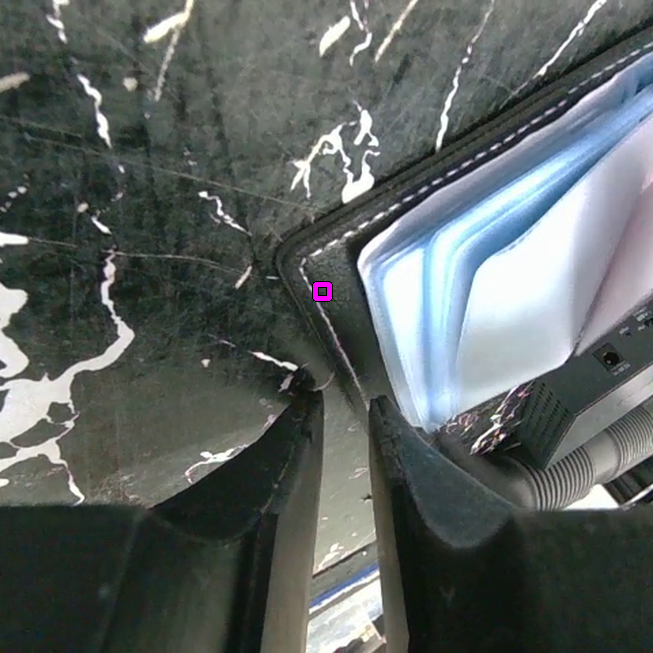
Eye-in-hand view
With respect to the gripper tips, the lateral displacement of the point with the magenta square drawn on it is 0.3 centimetres left.
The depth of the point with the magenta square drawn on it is 11.1 centimetres.
